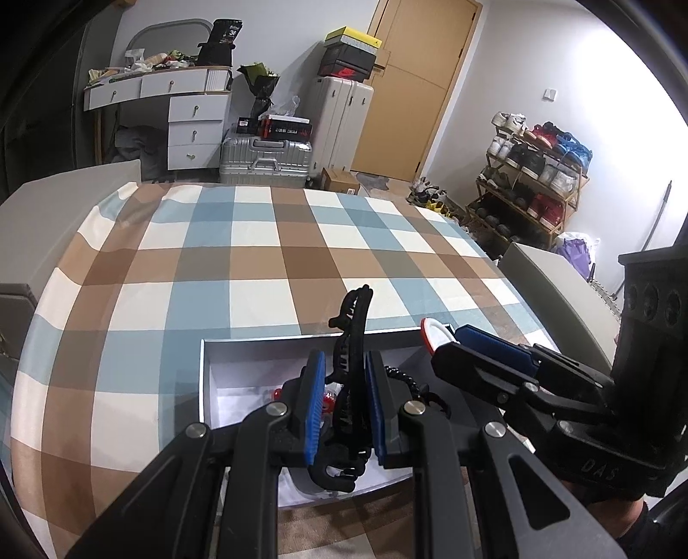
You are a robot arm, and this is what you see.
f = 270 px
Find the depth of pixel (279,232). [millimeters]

348 millimeters.

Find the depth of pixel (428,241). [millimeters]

451 millimeters.

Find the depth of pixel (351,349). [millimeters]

119 millimeters.

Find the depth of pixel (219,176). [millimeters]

1160 millimeters.

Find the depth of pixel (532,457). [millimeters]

49 millimeters.

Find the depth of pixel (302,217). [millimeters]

394 millimeters.

